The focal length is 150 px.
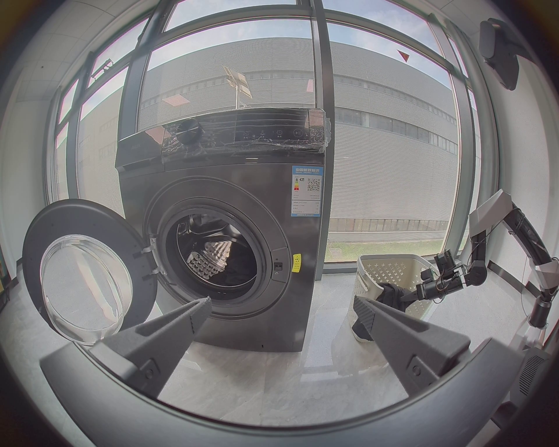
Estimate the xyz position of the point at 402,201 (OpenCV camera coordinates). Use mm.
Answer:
(888, -151, 898)

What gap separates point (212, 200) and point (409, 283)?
3.167ft

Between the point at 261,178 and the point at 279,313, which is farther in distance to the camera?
the point at 279,313

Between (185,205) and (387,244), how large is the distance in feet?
4.237

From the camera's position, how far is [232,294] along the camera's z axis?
0.463 meters

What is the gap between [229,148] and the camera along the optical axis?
0.286 meters

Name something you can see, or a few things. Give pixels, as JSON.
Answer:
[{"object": "drum", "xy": [212, 256]}]

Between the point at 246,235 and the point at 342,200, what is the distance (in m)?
0.748

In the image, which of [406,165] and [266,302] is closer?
[266,302]

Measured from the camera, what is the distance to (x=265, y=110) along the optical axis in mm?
273

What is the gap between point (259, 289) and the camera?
0.405m

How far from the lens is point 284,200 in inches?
12.79

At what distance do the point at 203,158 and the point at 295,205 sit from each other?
22.8cm

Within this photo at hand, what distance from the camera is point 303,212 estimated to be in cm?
33.2

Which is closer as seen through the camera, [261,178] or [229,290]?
[261,178]

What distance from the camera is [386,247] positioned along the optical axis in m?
1.023

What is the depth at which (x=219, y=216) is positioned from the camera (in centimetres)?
34.4

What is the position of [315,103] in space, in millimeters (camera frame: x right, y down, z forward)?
(227, -748, 788)
